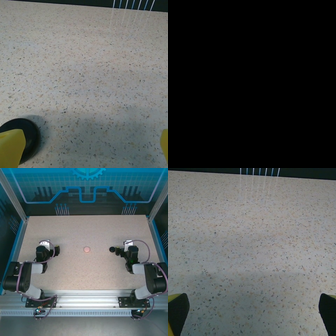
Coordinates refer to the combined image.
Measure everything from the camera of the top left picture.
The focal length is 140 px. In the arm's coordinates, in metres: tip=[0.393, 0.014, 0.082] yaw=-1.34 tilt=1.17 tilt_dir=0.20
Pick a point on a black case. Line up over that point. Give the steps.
Black case: at (31, 135)
Where the gripper would land: (87, 160)
Offset right in the image ≈ -0.060 m
Offset up in the image ≈ 0.019 m
Image right, in the arm's axes = (cos(yaw), sin(yaw)) = (cos(-1.34), sin(-1.34)) = (0.229, -0.973)
Image up, in the arm's axes = (-sin(yaw), cos(yaw)) = (0.973, 0.229)
Move = offset right · image right + offset up · image up = -0.060 · (0.229, -0.973) + 0.019 · (0.973, 0.229) = (0.005, 0.063) m
Goal = tip + move = (0.393, 0.014) + (0.005, 0.063) = (0.398, 0.077) m
Distance to move = √(0.005² + 0.063²) = 0.063 m
Lined up already (within 0.02 m)? 0.063 ≥ 0.02, so no
